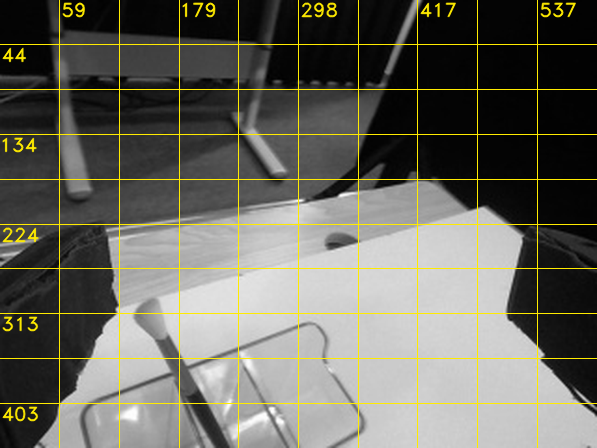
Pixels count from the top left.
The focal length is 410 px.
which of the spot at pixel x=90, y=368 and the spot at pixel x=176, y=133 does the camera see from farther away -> spot at pixel x=176, y=133
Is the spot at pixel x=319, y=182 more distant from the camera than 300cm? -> No.
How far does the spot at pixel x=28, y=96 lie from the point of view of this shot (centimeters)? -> 162
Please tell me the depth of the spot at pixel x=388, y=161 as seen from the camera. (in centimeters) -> 159
